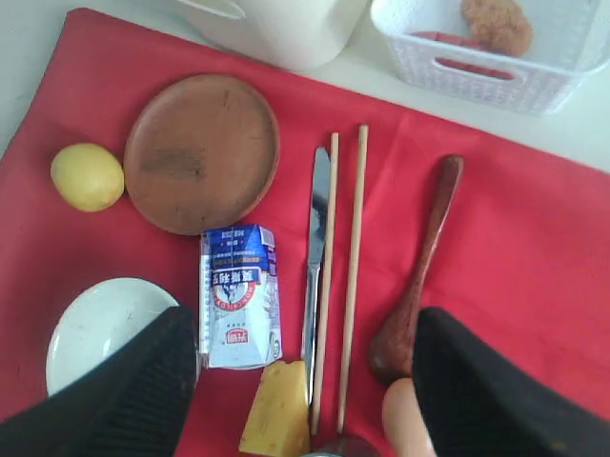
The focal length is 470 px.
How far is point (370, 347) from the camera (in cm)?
34.5
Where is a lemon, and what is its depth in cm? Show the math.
Pixel: (88, 176)
Opposite edges: (62, 150), (114, 202)
Span in the image = sqrt((114 - 62)^2 + (202 - 150)^2) = 74 px
Actual span ≈ 6.2 cm
Depth = focal length * actual span / span in the image = 470 * 6.2 / 74 = 39.4 cm
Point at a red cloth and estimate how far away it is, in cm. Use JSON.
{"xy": [519, 270], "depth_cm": 33.3}
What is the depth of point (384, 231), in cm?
36.5
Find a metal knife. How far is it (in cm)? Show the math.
Pixel: (320, 189)
Opposite edges: (306, 366), (324, 149)
Span in the image = sqrt((324 - 306)^2 + (366 - 149)^2) = 218 px
Actual span ≈ 17.4 cm
Depth = focal length * actual span / span in the image = 470 * 17.4 / 218 = 37.5 cm
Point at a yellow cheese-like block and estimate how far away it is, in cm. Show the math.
Pixel: (276, 432)
Opposite edges: (251, 408), (307, 408)
Span in the image = 307 - 251 = 56 px
Actual span ≈ 4.1 cm
Depth = focal length * actual span / span in the image = 470 * 4.1 / 56 = 34.4 cm
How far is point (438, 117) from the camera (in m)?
0.364
